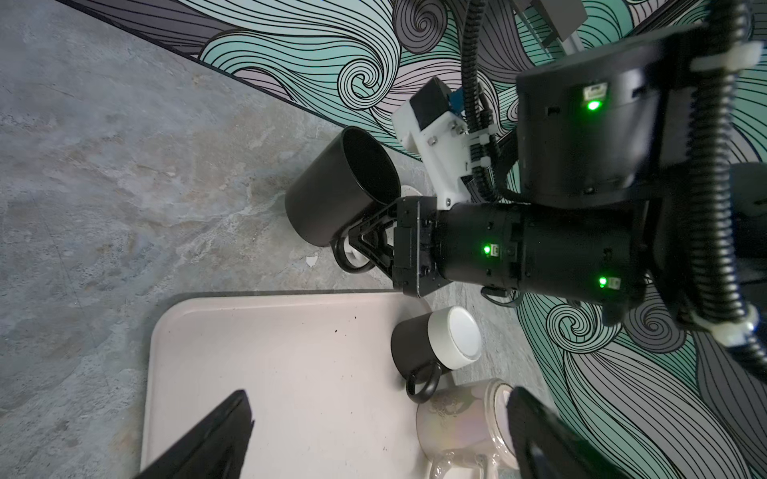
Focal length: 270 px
Q: Identify the mug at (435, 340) and give its position relative to the camera as x, y, z in m, using the axes x right, y down, z forward.
A: (0.073, 0.112, 0.344)
Q: Find the displacement vector from the gripper fingertips to the handle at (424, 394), in m, with components along the camera axes, x right, y down, z forward.
A: (0.058, 0.118, 0.236)
